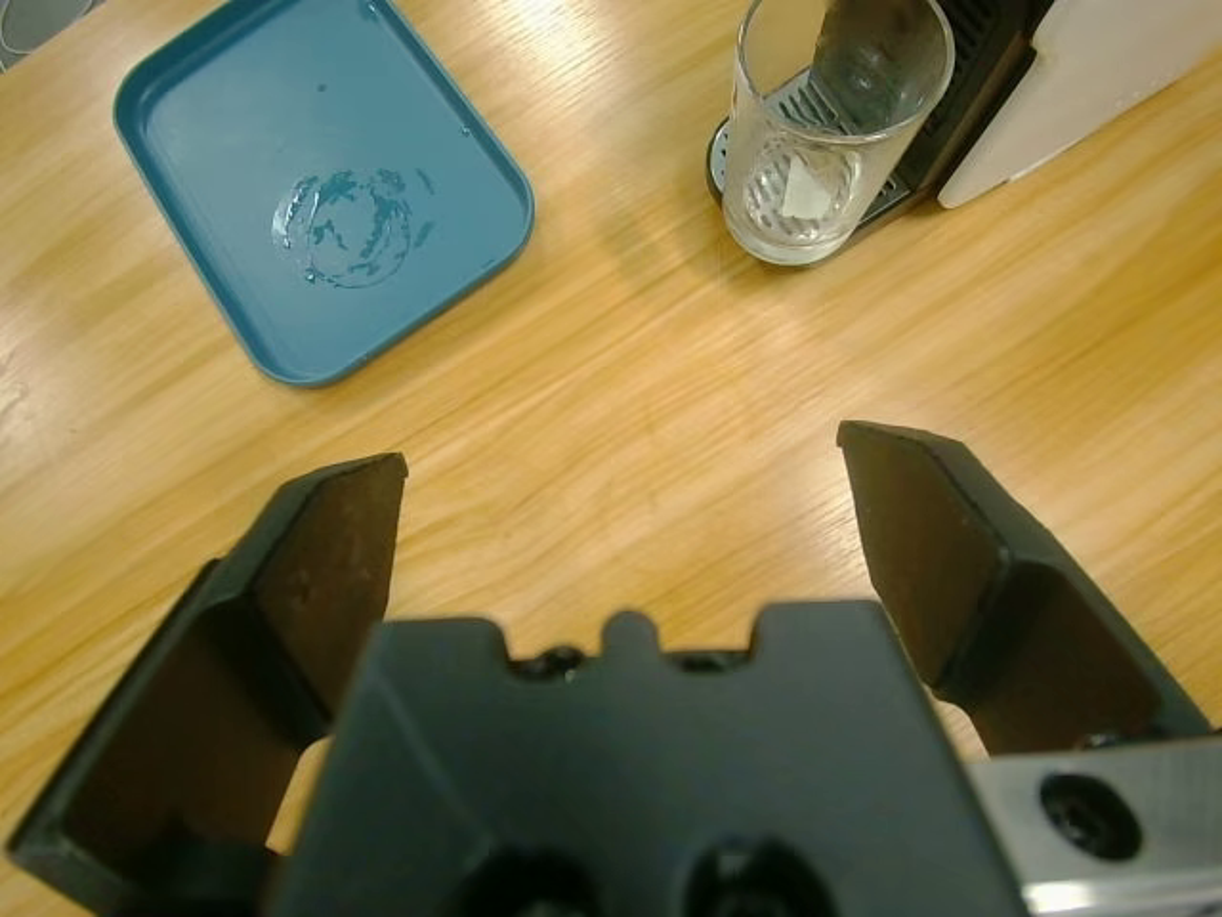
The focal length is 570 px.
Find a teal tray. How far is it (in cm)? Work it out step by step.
Pixel: (212, 268)
Edges: (187, 254), (450, 79)
Size in pixels = √((450 - 187)² + (254 - 79)²) = 316 px
Actual size ≈ 17.1 cm
Depth = focal length × actual size / size in pixels = 570 × 17.1 / 316 = 30.8 cm
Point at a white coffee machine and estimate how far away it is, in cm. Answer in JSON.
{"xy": [1089, 86], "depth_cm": 23.2}
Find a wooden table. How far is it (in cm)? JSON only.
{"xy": [631, 365], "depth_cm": 29.1}
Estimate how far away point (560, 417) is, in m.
0.289
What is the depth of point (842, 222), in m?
0.245
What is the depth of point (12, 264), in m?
0.315
